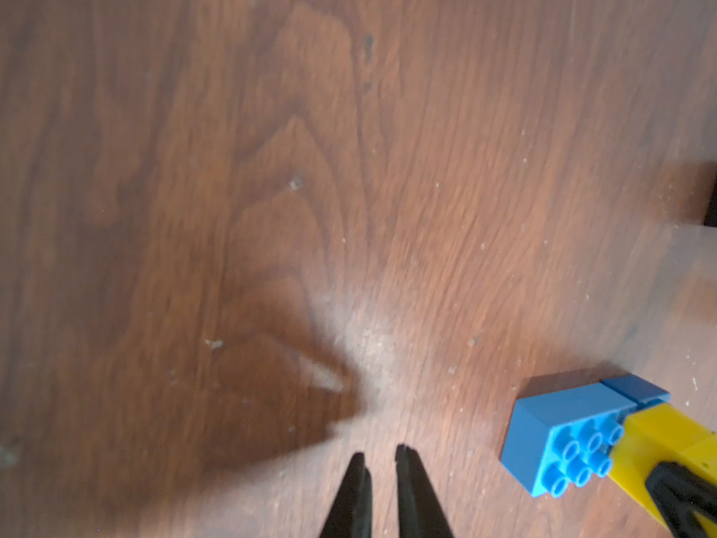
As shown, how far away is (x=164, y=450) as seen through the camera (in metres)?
0.086

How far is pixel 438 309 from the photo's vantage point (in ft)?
0.349

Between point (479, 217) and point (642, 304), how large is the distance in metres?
0.123

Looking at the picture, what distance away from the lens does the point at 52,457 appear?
7.8 cm

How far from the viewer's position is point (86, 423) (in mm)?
79

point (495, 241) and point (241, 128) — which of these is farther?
point (495, 241)

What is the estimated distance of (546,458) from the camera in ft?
0.404

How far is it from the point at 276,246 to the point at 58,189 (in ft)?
0.133

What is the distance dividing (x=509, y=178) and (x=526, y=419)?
0.094 metres

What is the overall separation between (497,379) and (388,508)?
0.208ft

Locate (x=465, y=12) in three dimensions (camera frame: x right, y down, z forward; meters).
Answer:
(0.029, -0.064, 0.084)

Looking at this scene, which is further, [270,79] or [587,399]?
[587,399]

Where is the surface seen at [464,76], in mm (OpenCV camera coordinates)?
(30, -51, 89)

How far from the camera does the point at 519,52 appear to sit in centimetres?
9.3

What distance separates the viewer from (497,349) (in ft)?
0.400

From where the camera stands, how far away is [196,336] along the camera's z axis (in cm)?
8.2

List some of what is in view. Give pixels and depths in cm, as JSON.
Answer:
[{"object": "blue bricks", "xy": [563, 430], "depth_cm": 12.5}]
